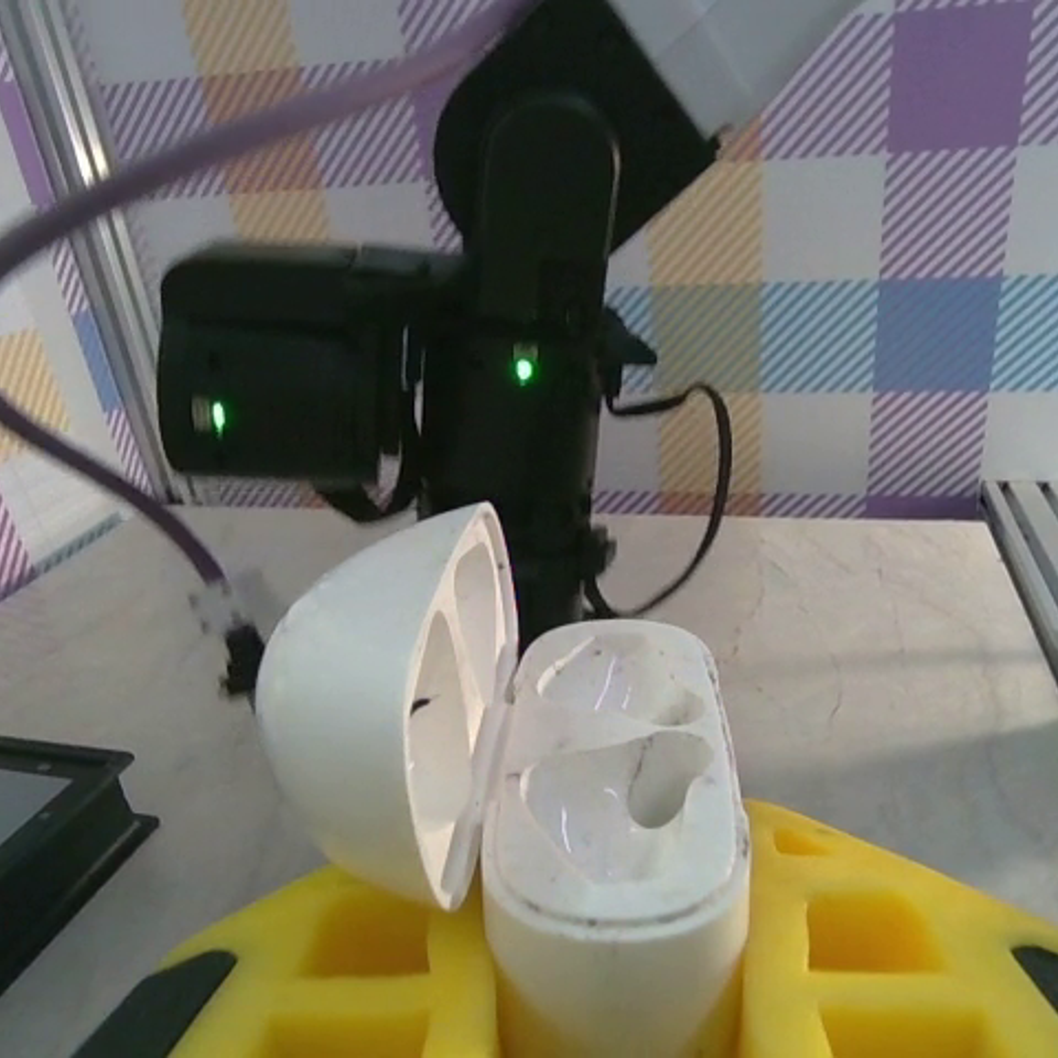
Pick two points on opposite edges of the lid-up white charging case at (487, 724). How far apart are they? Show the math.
Physical size: about 4.3 cm
Edges: (329, 573), (736, 962)
Apparent size = sqrt((736 - 329)^2 + (962 - 573)^2) = 563 px
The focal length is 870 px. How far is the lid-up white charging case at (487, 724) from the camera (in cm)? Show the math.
Depth = focal length * physical size / apparent size = 870 * 4.3 / 563 = 6.6 cm
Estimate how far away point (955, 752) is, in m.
0.418
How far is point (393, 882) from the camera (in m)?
0.064
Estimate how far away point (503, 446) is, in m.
0.251
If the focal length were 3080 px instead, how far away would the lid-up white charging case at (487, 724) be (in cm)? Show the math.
Depth = focal length * physical size / apparent size = 3080 * 4.3 / 563 = 23.5 cm
